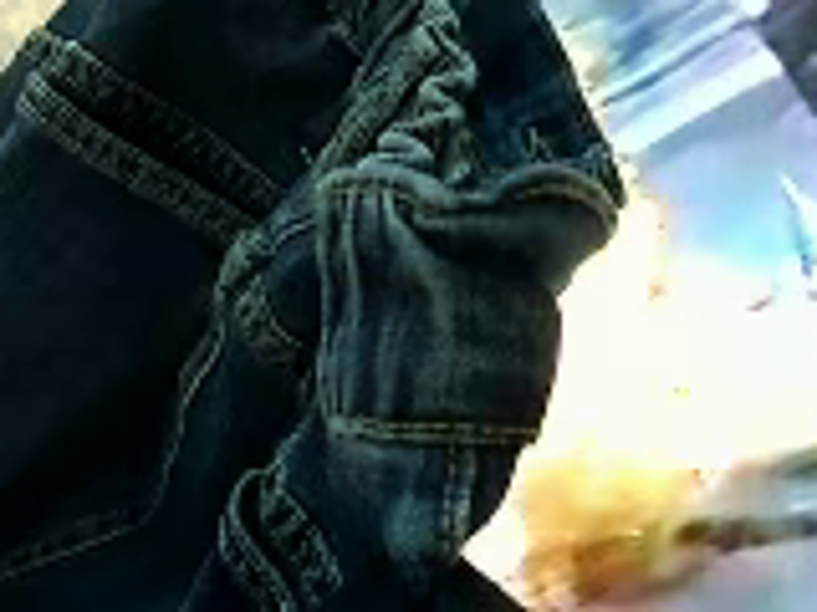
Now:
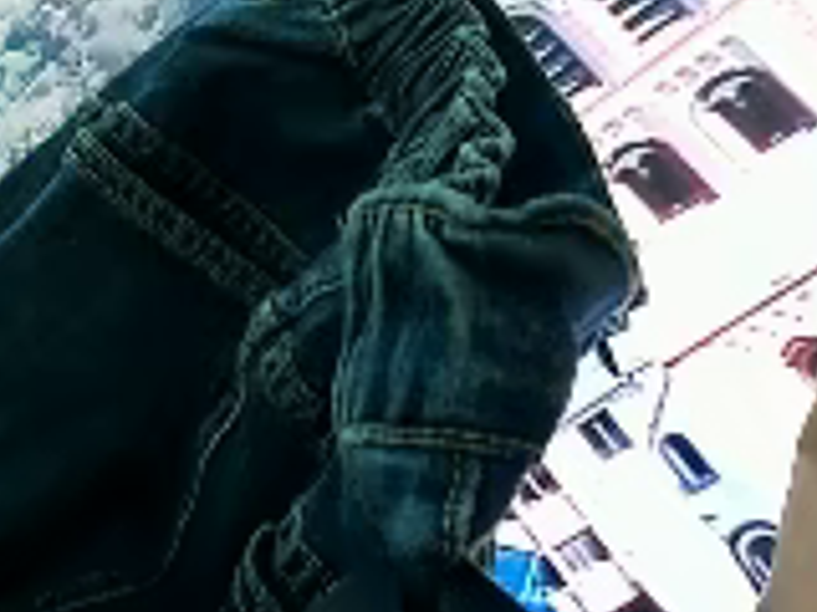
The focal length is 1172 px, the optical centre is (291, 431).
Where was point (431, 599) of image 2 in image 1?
on the gripper
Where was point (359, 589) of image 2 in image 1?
on the gripper
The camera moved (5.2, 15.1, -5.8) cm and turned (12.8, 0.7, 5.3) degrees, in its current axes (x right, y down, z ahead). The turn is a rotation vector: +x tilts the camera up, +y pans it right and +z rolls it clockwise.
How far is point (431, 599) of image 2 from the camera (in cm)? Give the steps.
Match in image 1: it moves with the camera, so can't triangulate
Depth by eye ≈ 14.4 cm
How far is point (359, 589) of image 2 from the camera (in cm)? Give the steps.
Match in image 1: it moves with the camera, so can't triangulate
Depth by eye ≈ 14.4 cm
